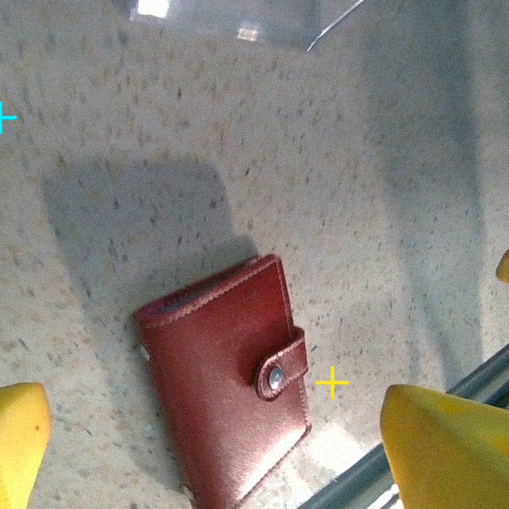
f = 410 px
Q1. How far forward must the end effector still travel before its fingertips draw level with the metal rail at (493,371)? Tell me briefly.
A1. The metal rail at (493,371): 25.5 cm.

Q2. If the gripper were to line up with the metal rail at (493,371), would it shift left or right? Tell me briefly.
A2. My answer: right.

